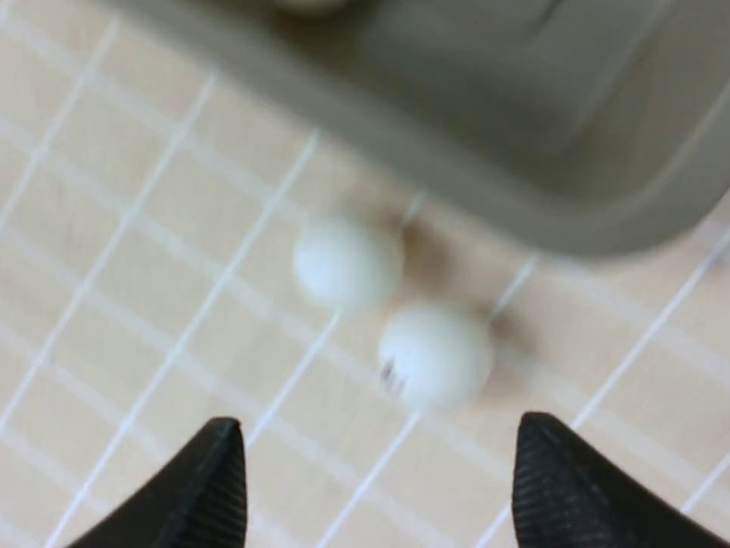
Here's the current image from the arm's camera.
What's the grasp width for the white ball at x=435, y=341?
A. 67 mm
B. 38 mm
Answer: B. 38 mm
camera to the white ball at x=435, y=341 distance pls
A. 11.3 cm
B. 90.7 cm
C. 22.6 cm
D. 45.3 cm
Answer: C. 22.6 cm
